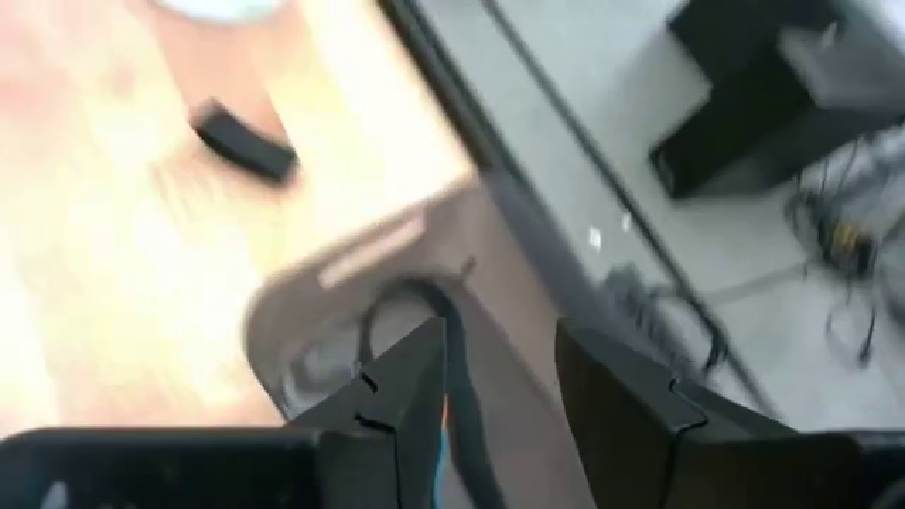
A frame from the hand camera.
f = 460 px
Estimate how much forward motion is left before the fingertips draw level with the bin at (306,306).
I'd say 7.7 cm.
Which direction and how far sideways to align the fingertips with the bin at (306,306)?
Best guess: 7.3 cm to the left.
